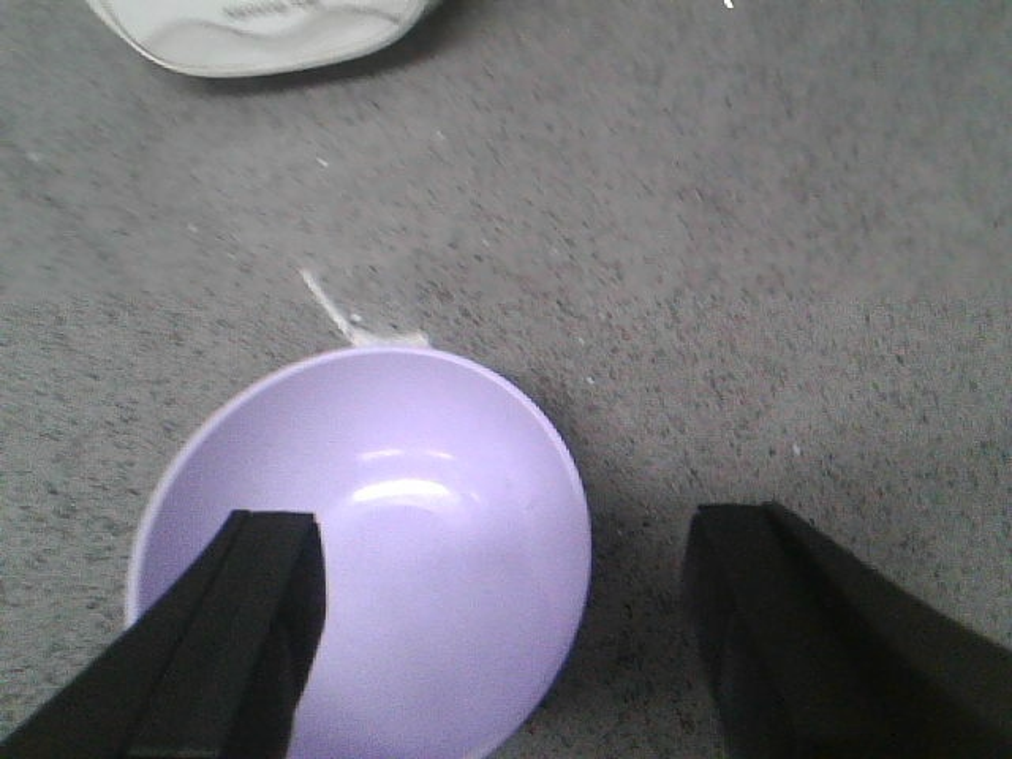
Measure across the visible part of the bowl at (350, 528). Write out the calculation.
True span ≈ 13.1 cm
Opposite edges: (213, 414), (546, 692)
Span in the image = √((546 - 213)² + (692 - 414)²) = 434 px
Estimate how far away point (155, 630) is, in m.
0.08
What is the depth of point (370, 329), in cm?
33.5
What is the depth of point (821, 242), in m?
0.34
